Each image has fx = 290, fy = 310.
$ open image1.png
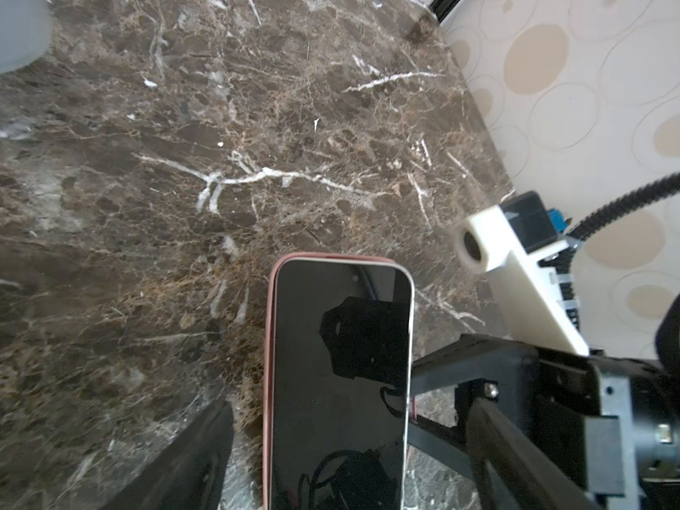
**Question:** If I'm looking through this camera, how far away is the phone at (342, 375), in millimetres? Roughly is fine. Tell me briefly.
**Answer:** Maybe 139 millimeters.

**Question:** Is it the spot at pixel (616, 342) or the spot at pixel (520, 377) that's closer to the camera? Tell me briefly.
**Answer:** The spot at pixel (520, 377) is closest.

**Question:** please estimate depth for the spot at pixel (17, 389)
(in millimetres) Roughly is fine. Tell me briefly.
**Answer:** 132 millimeters or so.

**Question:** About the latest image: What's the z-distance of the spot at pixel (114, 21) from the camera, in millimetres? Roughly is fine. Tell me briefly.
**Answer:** Looks like 206 millimeters.

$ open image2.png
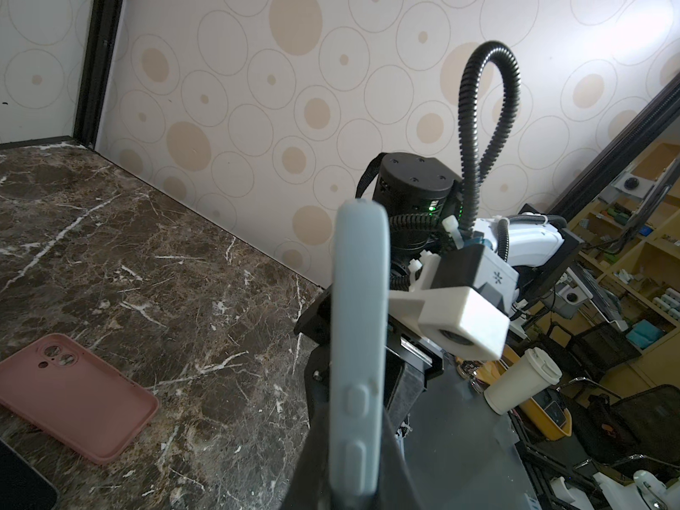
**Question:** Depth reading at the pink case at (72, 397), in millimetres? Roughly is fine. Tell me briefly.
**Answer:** I'd say 319 millimeters.

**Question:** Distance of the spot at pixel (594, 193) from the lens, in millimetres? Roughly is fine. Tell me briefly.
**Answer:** Its depth is about 622 millimeters.

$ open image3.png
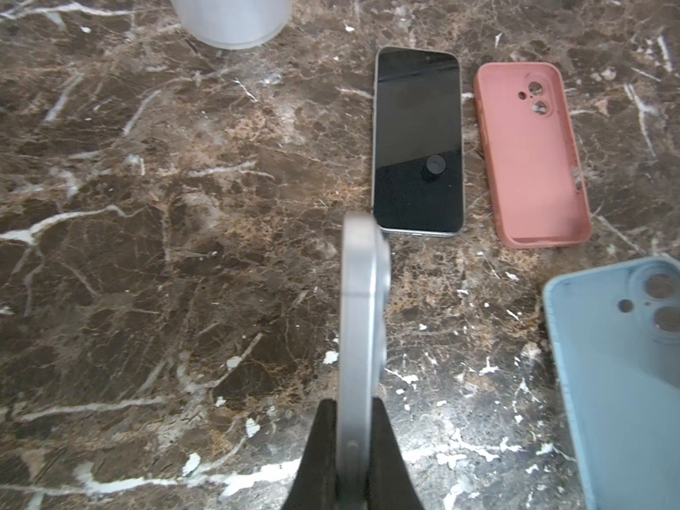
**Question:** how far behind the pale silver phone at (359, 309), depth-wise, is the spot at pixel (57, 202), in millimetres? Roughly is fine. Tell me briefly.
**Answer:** Depth difference is 141 millimeters.

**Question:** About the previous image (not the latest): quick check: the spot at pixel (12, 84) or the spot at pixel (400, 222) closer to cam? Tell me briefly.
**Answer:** Closer: the spot at pixel (400, 222)

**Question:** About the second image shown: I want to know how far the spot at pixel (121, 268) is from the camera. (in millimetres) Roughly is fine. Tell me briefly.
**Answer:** 465 millimeters.

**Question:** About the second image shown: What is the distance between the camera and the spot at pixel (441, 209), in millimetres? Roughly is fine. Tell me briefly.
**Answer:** The camera is 222 millimeters from the spot at pixel (441, 209).

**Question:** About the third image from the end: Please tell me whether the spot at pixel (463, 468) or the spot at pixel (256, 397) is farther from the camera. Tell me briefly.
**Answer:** The spot at pixel (256, 397) is more distant.

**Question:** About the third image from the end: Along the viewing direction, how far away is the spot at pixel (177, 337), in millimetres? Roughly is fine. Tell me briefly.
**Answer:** The camera is 170 millimeters from the spot at pixel (177, 337).

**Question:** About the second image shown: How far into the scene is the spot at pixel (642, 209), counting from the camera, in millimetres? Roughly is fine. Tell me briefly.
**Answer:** It's 533 millimeters away.

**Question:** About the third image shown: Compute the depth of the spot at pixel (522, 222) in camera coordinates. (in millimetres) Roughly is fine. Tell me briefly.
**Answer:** 221 millimeters from the camera.

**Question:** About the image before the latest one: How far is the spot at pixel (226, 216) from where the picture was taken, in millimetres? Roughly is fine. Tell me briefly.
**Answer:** Roughly 756 millimeters.

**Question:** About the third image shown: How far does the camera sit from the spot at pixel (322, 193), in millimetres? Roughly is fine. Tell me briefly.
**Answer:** Its depth is about 216 millimeters.

